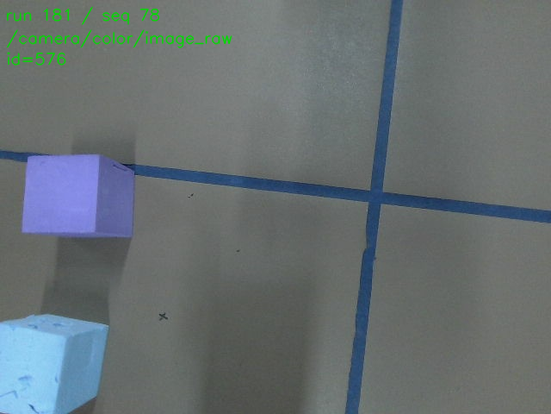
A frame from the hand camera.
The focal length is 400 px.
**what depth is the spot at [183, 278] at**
Around 341 mm

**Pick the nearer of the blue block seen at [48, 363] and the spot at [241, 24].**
The blue block seen at [48, 363]

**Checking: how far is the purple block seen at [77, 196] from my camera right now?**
Around 297 mm

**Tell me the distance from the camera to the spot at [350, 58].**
Around 351 mm

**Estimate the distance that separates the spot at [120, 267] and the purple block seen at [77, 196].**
Around 81 mm

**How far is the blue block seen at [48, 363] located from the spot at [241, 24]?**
Around 320 mm

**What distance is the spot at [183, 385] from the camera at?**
Around 328 mm

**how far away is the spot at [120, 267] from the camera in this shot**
Around 348 mm

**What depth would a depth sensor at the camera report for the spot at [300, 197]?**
Around 339 mm

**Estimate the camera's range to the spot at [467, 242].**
Around 321 mm

